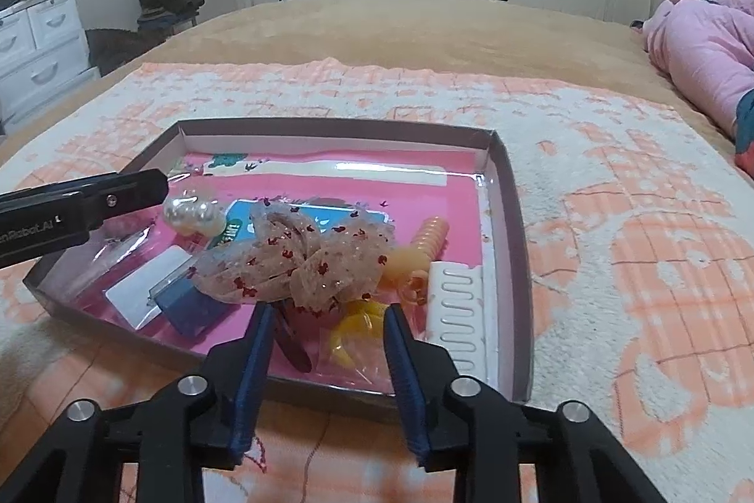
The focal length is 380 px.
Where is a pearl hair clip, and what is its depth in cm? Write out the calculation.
Position in the image: (193, 215)
Opposite edges: (173, 228), (215, 197)
Size in the image = √((215 − 173)² + (228 − 197)²) = 52 px
Physical size ≈ 3.7 cm
Distance from the camera = focal length × physical size ÷ size in the image = 380 × 3.7 ÷ 52 = 27.0 cm
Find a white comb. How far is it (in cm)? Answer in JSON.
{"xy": [458, 315], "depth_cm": 15.7}
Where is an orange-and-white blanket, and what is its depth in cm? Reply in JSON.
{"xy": [640, 260], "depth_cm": 20.1}
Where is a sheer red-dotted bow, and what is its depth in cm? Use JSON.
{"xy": [307, 266], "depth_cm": 15.0}
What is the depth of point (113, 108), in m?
0.530
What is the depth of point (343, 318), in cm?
18.1
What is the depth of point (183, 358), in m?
0.160
